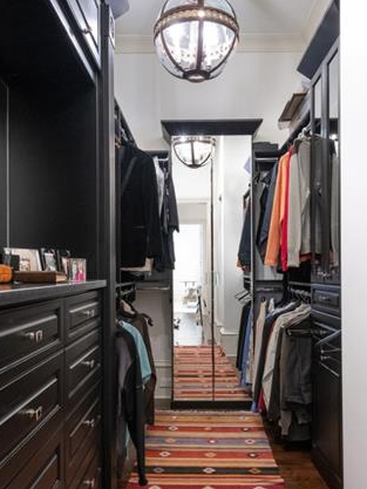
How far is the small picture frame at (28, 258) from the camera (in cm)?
148.7
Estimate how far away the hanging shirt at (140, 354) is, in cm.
222.5
